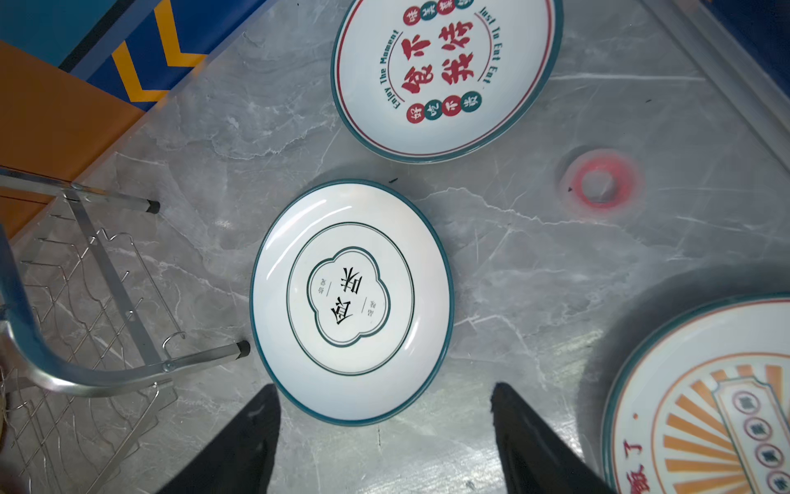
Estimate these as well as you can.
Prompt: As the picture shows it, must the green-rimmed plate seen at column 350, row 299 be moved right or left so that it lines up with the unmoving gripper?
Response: right

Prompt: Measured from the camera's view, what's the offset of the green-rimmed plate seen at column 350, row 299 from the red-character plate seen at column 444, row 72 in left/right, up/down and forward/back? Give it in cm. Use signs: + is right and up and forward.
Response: [-8.8, -19.8, 0.9]

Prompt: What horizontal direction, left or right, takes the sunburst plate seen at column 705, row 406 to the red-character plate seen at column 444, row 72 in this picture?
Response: left

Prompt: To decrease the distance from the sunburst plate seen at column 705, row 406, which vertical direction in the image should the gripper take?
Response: down

